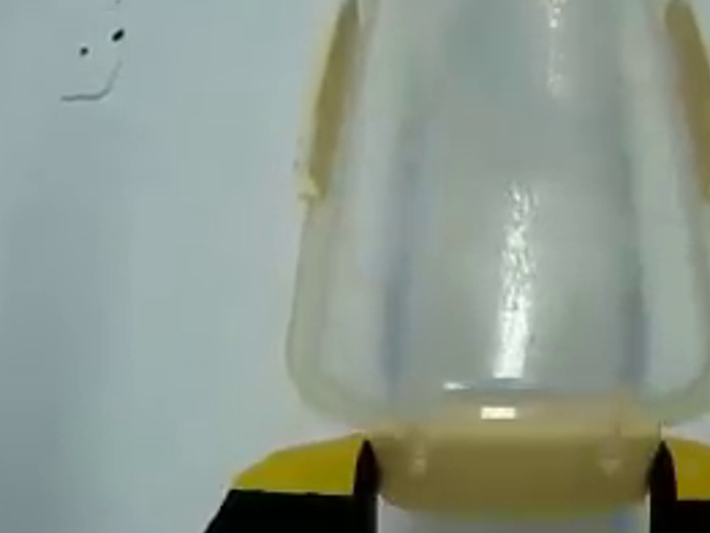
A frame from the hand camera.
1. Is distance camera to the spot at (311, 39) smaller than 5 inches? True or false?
false
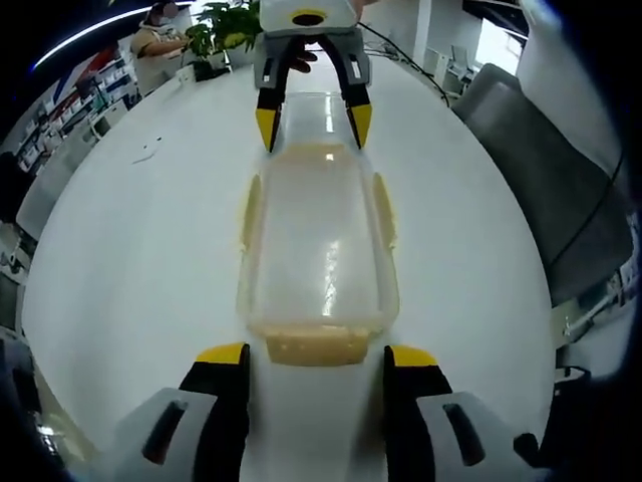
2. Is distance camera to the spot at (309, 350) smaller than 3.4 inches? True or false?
false
